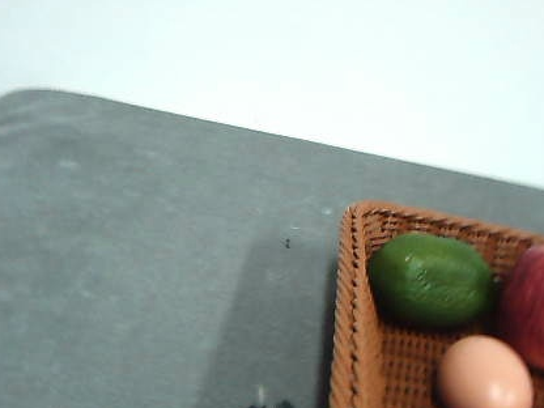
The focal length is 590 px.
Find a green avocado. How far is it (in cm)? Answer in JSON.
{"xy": [432, 280], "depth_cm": 35.3}
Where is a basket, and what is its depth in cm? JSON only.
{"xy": [385, 361], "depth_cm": 34.7}
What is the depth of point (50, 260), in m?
0.398
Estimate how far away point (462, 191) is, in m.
0.669
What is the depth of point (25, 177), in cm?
50.1
